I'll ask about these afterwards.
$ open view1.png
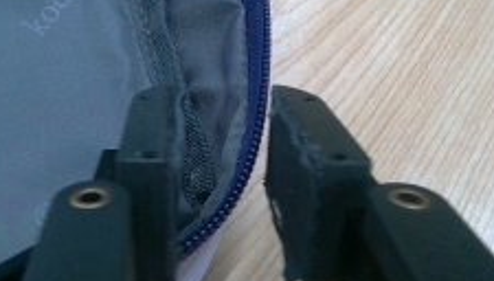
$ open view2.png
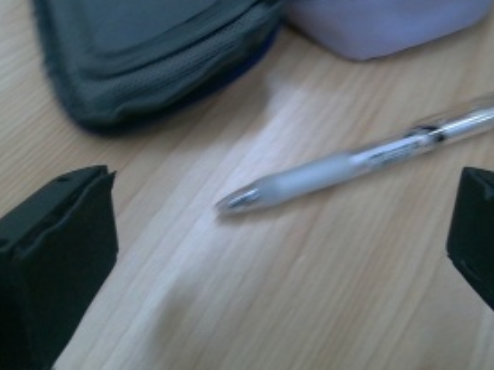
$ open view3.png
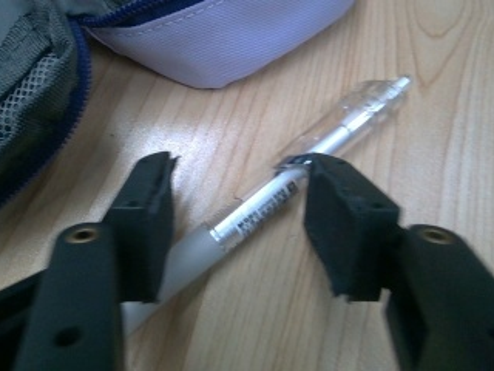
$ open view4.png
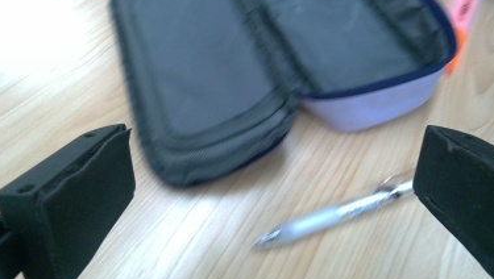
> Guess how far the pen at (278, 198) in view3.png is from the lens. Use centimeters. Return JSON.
{"result_cm": 10.7}
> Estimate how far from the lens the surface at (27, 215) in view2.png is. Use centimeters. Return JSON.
{"result_cm": 7.4}
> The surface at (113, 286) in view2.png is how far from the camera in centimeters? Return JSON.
{"result_cm": 13.7}
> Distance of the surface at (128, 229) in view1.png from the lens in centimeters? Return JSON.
{"result_cm": 6.7}
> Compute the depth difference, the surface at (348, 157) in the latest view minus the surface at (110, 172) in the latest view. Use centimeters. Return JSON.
{"result_cm": 12.4}
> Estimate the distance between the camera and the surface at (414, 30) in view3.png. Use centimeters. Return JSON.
{"result_cm": 15.3}
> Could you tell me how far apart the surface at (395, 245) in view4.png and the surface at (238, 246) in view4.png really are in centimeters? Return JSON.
{"result_cm": 9.5}
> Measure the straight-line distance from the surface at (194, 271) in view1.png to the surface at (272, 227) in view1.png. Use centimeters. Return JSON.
{"result_cm": 2.6}
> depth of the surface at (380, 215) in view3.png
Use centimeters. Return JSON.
{"result_cm": 7.1}
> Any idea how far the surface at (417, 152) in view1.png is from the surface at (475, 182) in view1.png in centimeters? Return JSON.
{"result_cm": 2.0}
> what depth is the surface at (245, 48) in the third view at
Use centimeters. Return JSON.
{"result_cm": 12.1}
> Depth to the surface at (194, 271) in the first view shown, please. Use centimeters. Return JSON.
{"result_cm": 12.4}
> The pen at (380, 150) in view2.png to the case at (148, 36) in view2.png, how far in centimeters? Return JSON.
{"result_cm": 10.5}
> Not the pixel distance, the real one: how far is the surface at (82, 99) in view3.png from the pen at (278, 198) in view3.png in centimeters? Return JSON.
{"result_cm": 6.7}
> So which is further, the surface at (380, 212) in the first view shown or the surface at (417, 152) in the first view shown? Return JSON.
{"result": "surface at (417, 152) in the first view shown"}
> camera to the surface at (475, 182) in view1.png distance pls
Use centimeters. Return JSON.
{"result_cm": 15.7}
